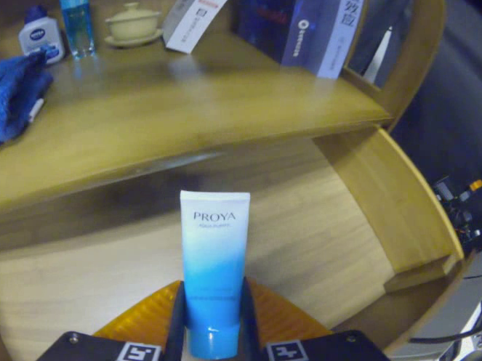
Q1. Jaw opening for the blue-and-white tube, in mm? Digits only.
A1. 33

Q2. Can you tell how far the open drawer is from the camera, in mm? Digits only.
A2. 242

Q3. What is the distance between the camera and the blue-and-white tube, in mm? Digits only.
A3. 122

